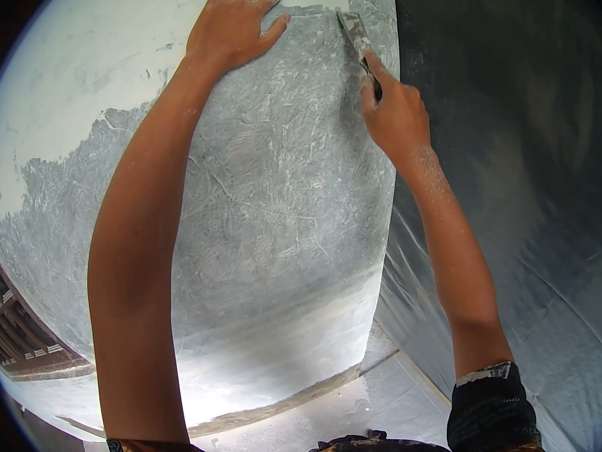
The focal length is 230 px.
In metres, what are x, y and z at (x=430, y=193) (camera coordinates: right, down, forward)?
(0.140, -0.036, 0.221)

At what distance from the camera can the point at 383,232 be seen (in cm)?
50.8

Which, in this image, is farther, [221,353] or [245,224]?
[221,353]

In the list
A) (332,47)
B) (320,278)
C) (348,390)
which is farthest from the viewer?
(348,390)

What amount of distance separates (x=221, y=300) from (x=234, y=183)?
0.774 feet

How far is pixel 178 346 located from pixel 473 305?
22.76 inches

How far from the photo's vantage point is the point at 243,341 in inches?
20.30

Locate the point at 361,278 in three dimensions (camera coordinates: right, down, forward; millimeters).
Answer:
(155, 137, 573)

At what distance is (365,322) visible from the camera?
73.5 cm

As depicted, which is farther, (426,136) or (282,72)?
(282,72)

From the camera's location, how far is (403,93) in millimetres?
210

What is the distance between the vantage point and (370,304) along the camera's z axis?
674 millimetres

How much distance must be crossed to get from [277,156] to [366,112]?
5.58 inches

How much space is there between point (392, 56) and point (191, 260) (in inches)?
18.66

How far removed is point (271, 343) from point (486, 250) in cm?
58.3

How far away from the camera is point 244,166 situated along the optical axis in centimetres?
31.0

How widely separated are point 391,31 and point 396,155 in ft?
0.810

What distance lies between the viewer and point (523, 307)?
31.6 cm

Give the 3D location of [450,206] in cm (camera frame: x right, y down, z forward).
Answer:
(16.7, -2.3, 21.9)

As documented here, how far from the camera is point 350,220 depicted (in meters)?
0.444

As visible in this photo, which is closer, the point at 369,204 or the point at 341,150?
the point at 341,150

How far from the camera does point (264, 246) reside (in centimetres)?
39.8

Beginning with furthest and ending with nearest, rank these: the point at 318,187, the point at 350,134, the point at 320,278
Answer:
the point at 320,278
the point at 318,187
the point at 350,134
